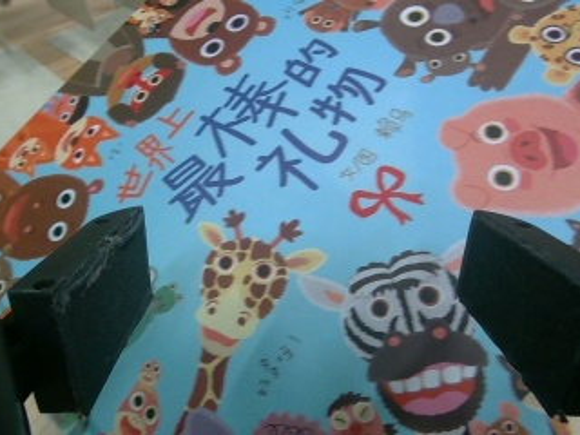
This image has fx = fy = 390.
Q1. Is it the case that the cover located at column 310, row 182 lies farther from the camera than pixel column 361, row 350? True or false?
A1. True.

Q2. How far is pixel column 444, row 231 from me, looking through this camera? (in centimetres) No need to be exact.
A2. It's 14 centimetres away.

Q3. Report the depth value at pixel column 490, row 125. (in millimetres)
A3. I'd say 149 millimetres.

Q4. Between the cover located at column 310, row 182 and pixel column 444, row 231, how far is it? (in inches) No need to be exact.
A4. I'd say 2 inches.

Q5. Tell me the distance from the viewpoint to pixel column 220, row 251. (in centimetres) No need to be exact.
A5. Its depth is about 15 centimetres.

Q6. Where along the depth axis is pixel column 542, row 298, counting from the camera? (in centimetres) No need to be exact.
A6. Maybe 7 centimetres.

